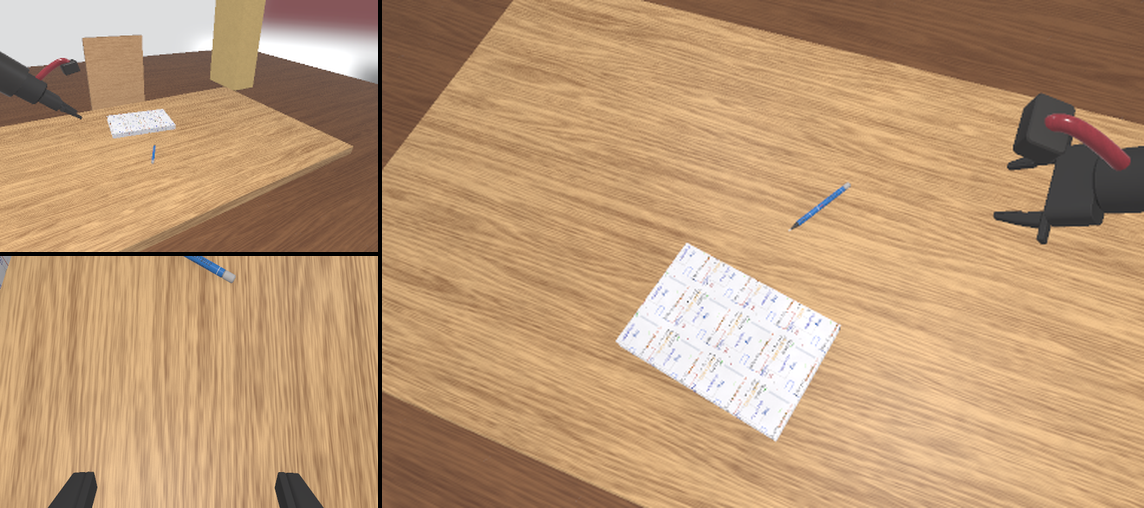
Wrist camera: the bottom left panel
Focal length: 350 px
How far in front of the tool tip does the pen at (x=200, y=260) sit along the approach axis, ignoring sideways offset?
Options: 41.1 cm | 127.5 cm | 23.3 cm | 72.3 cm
23.3 cm
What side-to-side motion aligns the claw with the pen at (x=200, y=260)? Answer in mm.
12 mm right
